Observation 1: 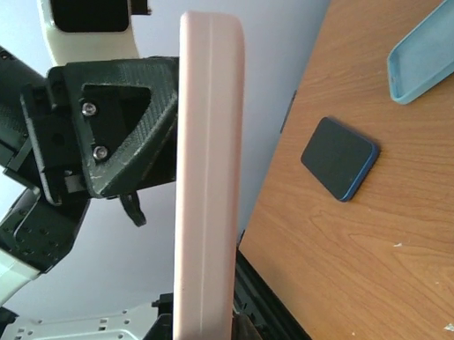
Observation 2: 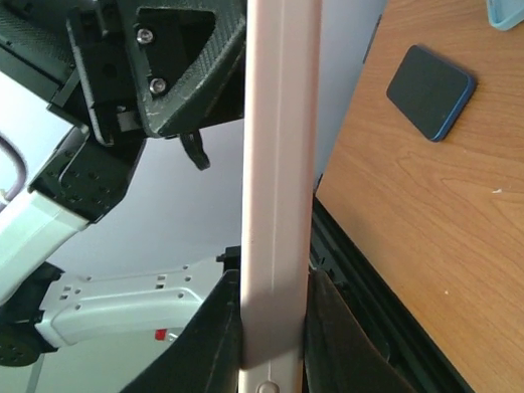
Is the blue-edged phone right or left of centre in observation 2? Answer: right
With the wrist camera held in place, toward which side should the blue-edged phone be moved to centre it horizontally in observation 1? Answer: left
